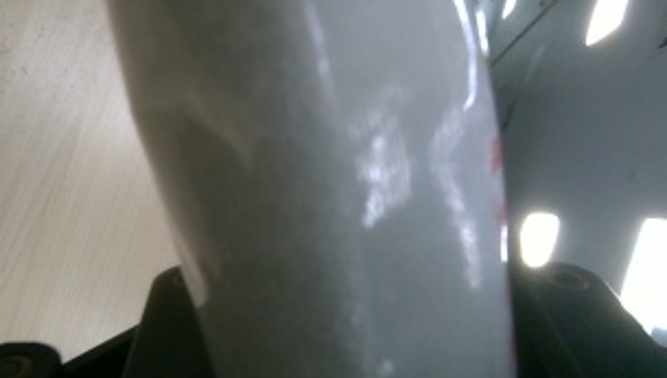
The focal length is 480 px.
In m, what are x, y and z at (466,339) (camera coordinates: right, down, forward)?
(0.017, 0.020, 0.064)

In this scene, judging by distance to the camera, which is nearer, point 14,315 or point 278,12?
point 278,12

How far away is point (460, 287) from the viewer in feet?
0.209

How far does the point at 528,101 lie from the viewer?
346.2 centimetres

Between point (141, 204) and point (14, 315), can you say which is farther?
point (141, 204)

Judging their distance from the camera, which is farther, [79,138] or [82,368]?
[79,138]

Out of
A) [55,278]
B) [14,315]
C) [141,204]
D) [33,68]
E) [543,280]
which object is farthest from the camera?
[141,204]

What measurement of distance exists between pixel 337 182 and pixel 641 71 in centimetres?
337.2

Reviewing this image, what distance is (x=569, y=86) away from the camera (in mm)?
3207

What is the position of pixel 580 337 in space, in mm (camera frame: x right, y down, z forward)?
(33, 20, 66)

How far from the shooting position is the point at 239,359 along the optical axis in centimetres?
6.1

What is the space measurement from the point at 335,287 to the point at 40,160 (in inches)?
10.27

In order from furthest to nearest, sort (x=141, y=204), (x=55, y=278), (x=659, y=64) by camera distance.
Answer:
(x=659, y=64)
(x=141, y=204)
(x=55, y=278)

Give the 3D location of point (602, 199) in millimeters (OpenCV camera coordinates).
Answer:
(1606, 63, 2942)

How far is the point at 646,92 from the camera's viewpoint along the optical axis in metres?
2.793

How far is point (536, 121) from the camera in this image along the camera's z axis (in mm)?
3381

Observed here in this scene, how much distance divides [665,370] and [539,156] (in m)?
3.553

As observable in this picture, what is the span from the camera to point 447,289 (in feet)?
0.207

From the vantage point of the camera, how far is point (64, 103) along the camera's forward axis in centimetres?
26.0

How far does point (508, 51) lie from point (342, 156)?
156.84 inches

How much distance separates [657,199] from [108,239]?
118.90 inches

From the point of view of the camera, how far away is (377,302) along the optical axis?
0.196 ft

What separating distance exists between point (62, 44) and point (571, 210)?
10.833 feet
